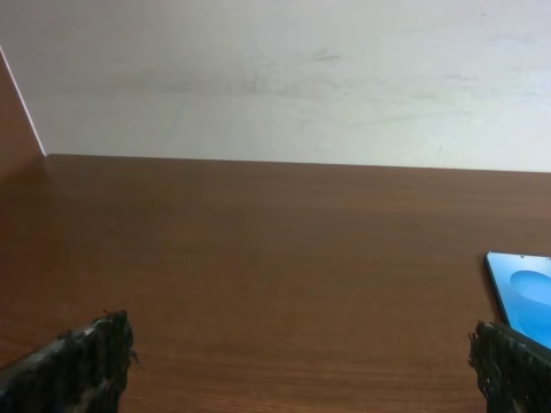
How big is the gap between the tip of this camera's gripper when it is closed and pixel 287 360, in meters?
0.21

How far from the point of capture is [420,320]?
0.31m

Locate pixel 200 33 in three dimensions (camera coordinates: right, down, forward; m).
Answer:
(-0.112, -0.261, 0.573)

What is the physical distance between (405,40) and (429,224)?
26.8 centimetres

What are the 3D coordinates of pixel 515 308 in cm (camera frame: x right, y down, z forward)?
(21.2, 9.0, 30.9)

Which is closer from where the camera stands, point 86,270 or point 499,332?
point 499,332

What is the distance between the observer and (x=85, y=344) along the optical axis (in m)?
0.08

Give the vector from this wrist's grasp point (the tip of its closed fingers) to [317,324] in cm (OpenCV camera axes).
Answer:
(2.9, 6.8, 22.7)

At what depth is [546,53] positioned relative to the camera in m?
0.48

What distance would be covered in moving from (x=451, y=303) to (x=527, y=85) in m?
0.38

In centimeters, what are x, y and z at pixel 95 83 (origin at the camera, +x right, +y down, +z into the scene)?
(-29.8, -20.6, 64.9)

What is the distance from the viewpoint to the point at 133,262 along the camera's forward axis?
16.52 inches

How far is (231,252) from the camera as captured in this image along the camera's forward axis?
0.42 meters

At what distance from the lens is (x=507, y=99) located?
0.52 metres

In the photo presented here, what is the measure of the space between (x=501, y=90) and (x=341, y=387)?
0.48 metres

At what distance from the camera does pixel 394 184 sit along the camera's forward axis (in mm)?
546

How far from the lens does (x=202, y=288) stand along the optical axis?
0.37m

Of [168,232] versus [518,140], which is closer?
[168,232]

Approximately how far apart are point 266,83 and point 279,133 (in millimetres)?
83

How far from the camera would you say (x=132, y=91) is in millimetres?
642

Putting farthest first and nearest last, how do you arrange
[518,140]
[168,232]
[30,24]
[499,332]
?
[30,24]
[518,140]
[168,232]
[499,332]

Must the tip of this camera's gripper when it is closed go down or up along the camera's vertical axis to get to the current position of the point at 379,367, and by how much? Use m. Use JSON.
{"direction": "down", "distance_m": 0.089}

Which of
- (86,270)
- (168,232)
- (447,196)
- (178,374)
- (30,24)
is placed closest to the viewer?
(178,374)

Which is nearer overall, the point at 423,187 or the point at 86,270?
the point at 86,270

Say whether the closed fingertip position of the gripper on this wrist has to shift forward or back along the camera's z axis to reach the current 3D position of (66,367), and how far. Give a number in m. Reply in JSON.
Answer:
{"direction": "back", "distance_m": 0.019}

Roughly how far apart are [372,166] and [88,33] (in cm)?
49.7

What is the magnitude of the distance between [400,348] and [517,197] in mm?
333
